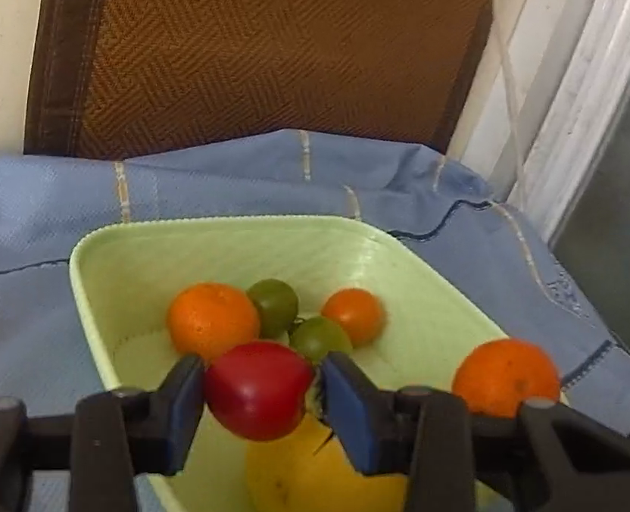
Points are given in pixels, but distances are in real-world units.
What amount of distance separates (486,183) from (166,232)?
0.353 metres

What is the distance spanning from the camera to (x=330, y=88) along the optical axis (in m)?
0.416

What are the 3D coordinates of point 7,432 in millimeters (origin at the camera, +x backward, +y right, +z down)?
(-82, -51, 30)

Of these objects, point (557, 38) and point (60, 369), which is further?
point (557, 38)

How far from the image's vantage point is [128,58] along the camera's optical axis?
31.5cm

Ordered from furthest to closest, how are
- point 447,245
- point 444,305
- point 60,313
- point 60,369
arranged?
1. point 447,245
2. point 444,305
3. point 60,313
4. point 60,369

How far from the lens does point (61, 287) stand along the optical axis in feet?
0.865

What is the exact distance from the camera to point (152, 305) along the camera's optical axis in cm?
25.0

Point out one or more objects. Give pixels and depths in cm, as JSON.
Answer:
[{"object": "green basket", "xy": [122, 244], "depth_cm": 23.4}, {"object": "red tomato", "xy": [259, 389], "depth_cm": 14.6}]

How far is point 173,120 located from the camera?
14.48 inches

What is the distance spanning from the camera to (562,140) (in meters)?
0.495

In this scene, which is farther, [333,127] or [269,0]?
[333,127]

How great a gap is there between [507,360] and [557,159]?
387 millimetres

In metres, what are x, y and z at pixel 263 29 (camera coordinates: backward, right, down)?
(-0.355, -0.033, -0.151)

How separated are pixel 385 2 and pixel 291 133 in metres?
0.125

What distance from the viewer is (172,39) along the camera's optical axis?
0.324 m

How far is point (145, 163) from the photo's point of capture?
1.163 ft

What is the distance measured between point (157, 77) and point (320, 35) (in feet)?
0.401
